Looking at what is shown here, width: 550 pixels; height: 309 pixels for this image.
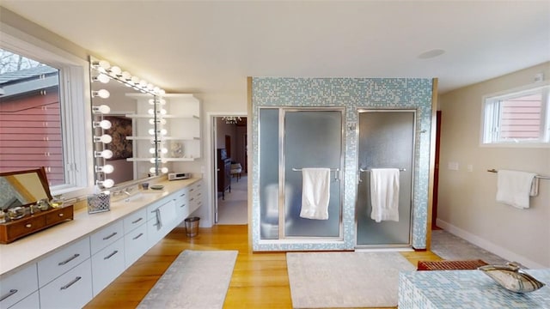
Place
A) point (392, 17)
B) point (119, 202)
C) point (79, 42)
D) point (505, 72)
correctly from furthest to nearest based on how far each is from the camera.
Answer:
point (505, 72) → point (119, 202) → point (79, 42) → point (392, 17)

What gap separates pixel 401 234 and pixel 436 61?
2.22m

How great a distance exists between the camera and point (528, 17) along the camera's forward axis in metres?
1.56

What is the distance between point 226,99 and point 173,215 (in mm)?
2039

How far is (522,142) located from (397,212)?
5.26 feet

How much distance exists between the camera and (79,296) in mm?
1460

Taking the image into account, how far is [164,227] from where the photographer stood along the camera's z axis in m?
2.62

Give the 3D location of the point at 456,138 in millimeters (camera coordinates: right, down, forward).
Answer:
(2829, -247, 3553)

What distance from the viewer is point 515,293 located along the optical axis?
1010 millimetres

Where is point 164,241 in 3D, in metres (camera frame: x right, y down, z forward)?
(-1.62, 1.28, 3.35)

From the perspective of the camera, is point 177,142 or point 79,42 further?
point 177,142

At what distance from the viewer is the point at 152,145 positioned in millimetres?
3326

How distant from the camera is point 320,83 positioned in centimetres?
298

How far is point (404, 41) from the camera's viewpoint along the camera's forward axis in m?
1.92

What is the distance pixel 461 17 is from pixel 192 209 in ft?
12.0

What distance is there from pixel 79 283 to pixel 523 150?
14.3 ft

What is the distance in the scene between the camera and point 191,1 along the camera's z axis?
139 centimetres

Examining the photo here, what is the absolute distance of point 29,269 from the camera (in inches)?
45.4

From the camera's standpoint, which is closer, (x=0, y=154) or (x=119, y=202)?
(x=0, y=154)

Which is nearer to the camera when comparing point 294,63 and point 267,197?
point 294,63

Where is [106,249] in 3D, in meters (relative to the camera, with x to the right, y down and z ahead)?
(-1.26, 0.71, 1.71)

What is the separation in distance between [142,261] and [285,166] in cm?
213

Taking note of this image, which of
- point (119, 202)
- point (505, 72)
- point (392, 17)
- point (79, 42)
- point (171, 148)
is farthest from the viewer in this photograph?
point (171, 148)
